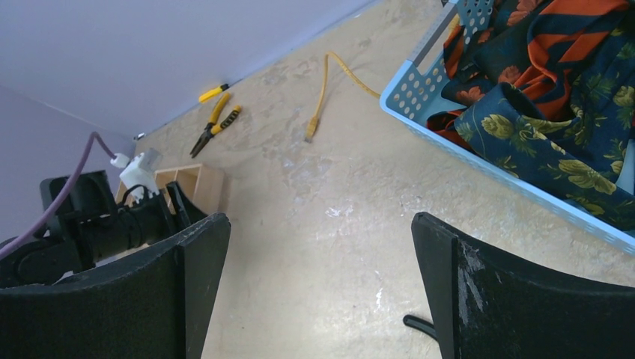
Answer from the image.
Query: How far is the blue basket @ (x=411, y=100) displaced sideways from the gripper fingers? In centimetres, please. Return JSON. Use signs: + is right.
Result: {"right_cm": 11.1}
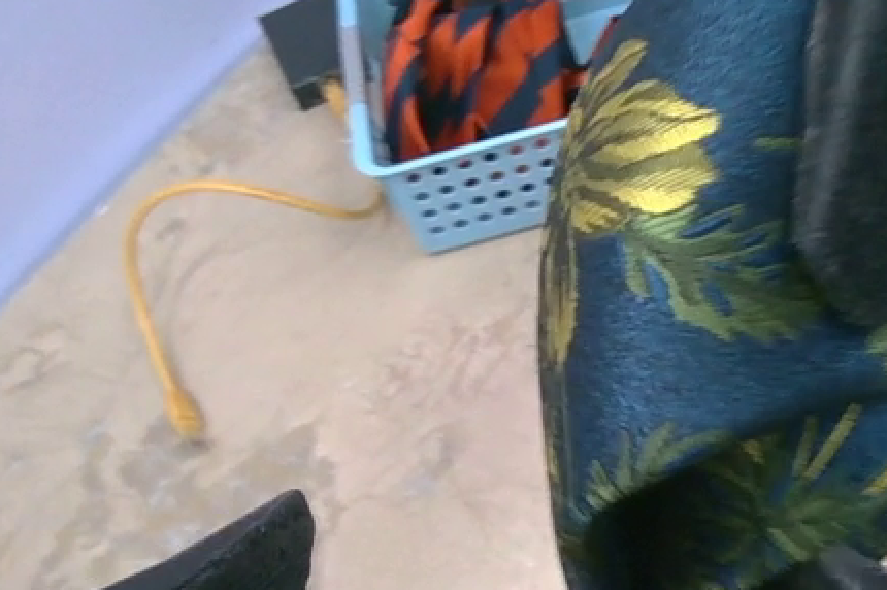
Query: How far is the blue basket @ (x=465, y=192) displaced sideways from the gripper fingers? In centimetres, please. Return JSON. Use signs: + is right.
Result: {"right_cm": -5.4}
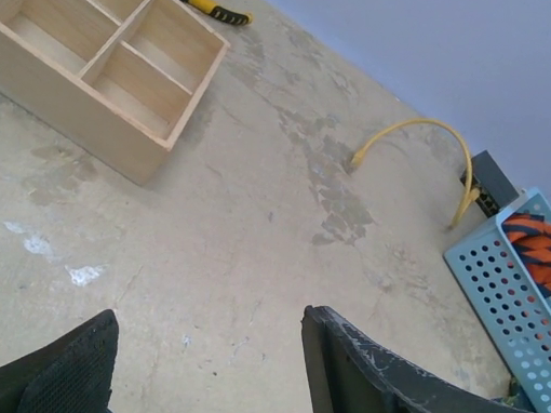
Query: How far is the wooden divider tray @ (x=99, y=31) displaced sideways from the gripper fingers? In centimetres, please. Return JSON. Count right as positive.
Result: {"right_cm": -10.4}
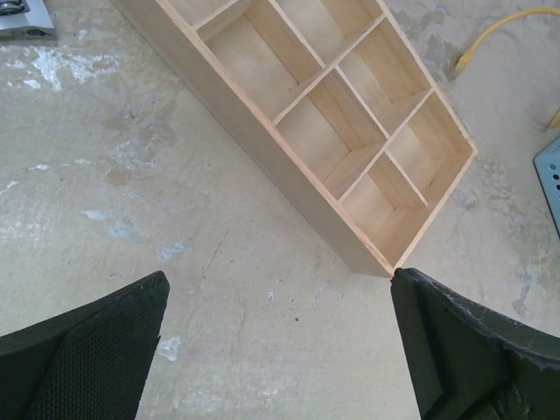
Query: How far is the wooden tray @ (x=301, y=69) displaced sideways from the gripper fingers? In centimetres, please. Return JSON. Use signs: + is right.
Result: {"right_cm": 0.4}
